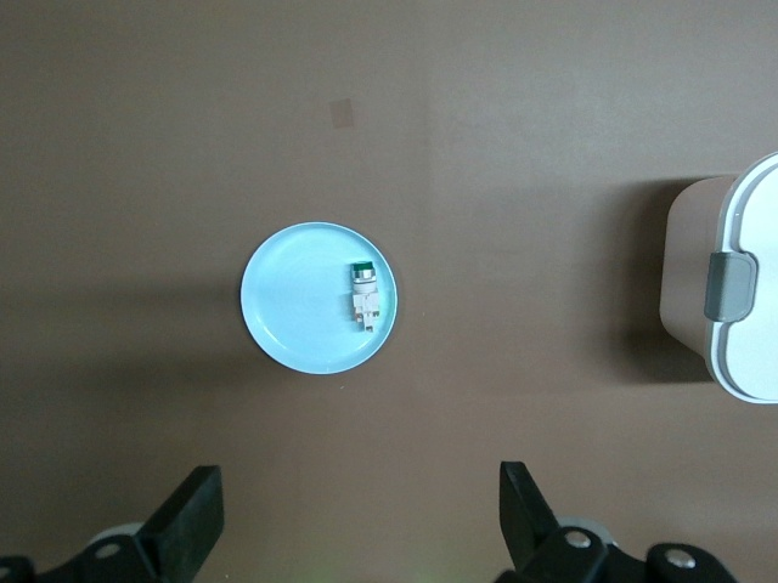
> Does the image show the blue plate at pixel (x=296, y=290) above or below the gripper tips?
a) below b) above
b
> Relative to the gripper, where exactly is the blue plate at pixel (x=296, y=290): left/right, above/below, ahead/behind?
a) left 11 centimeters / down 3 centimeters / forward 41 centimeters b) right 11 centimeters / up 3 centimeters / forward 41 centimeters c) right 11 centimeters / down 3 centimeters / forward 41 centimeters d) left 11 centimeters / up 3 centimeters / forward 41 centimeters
d
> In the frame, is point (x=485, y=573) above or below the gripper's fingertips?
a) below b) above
a
